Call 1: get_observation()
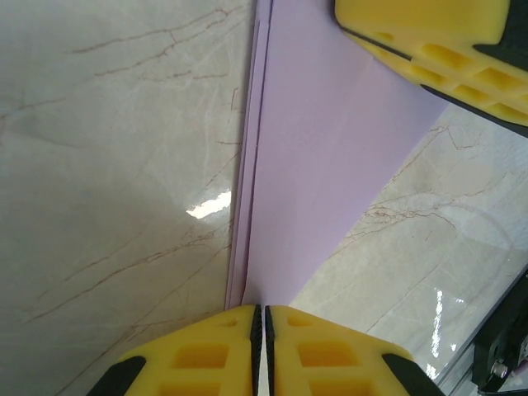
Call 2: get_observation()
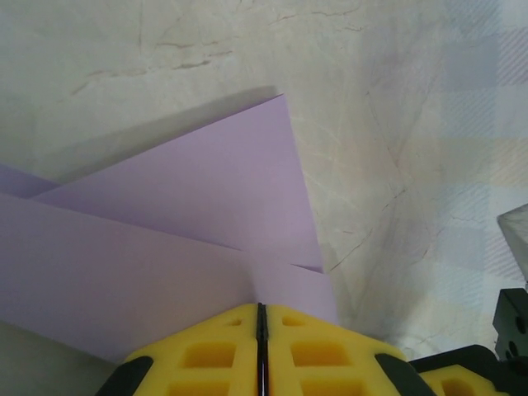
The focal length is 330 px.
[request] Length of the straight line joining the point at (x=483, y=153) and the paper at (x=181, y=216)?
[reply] 27.9 centimeters
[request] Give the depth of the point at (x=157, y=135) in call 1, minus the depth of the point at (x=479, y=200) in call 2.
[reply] -20.3 centimeters
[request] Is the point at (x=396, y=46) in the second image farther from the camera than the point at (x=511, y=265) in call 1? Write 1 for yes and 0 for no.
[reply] 0
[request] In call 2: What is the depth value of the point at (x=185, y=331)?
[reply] 7.4 centimeters
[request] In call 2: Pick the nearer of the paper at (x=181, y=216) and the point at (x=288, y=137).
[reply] The paper at (x=181, y=216)
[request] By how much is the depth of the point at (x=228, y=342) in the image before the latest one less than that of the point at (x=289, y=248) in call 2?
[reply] 3.5 centimeters
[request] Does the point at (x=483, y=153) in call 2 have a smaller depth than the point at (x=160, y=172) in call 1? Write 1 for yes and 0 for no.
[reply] 0
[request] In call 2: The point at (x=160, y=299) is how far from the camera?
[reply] 7.4 centimeters
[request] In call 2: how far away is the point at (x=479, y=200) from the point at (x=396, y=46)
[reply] 19.1 centimeters
